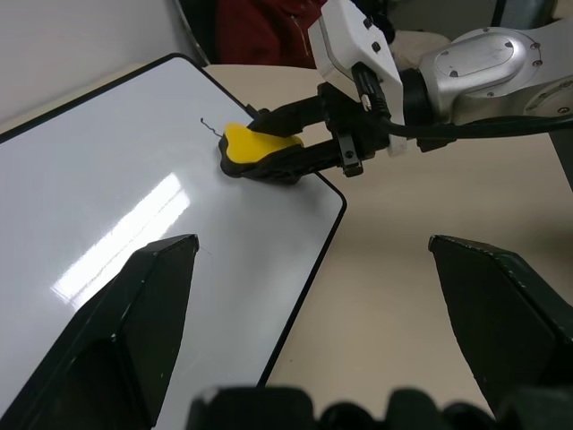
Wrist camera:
Q1. Guess how far the spot at pixel <447, 62> is from the lens. Measure in centimeters.
A1. 21.5 centimetres

Q2. Which sits further from the lens, the spot at pixel <72, 349> or the eraser at <251, 148>?
A2. the eraser at <251, 148>

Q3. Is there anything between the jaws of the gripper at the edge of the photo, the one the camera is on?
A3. No, its jaws are open and empty

Q4. If you measured straight from the spot at pixel <72, 349> to the spot at pixel <445, 74> with a ruler, what would you get? Measure in centimeters.
A4. 23.2 centimetres

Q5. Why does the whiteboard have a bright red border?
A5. Its border is black, not red

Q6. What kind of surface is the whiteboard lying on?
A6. A plain beige tabletop

Q7. Tell me how far it is between the spot at pixel <447, 62> and the eraser at <251, 148>. Measure in centimeters.
A7. 14.2 centimetres

